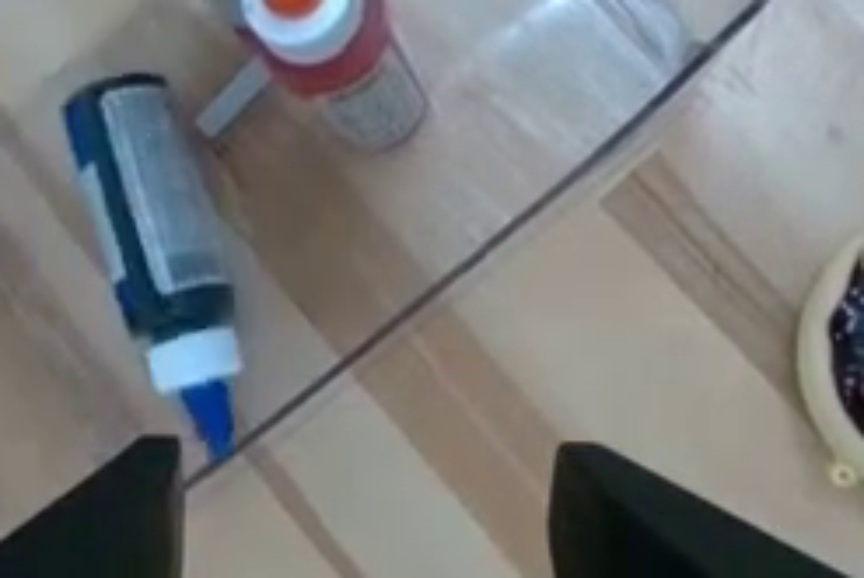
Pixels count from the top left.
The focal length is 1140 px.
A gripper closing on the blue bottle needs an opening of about 35mm.
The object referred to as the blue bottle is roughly 120mm long.
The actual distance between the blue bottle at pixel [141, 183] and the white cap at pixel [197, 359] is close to 56mm.
